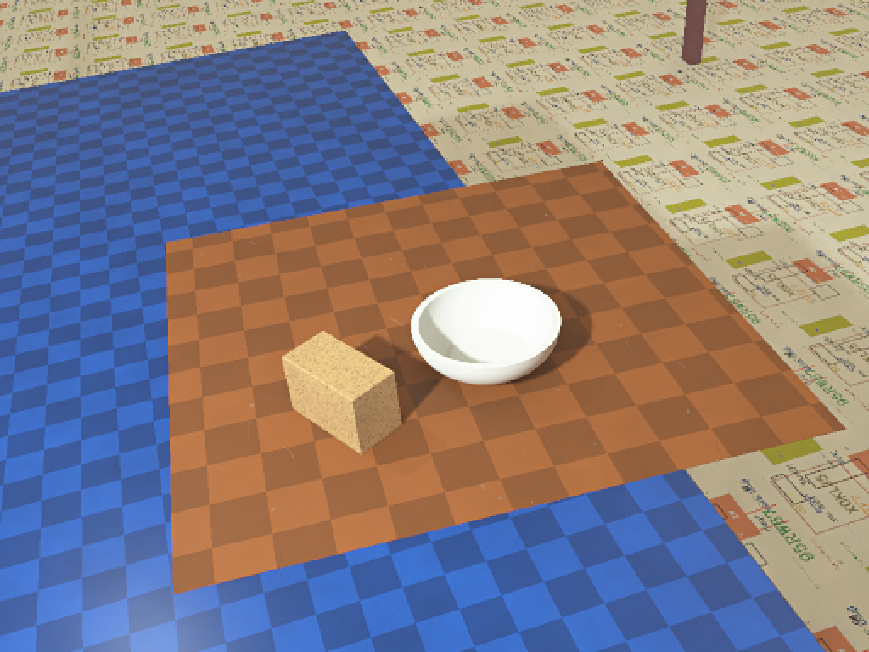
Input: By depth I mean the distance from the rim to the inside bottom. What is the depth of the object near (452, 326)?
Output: approx. 1 inch
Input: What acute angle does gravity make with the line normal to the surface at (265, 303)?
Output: approx. 0°
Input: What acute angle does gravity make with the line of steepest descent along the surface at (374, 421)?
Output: approx. 0°
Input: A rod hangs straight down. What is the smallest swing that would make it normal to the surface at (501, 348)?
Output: approx. 0°
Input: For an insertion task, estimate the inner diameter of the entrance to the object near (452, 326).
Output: approx. 4 inches
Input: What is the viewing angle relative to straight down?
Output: approx. 53°
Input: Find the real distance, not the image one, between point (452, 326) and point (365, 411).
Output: approx. 5 inches
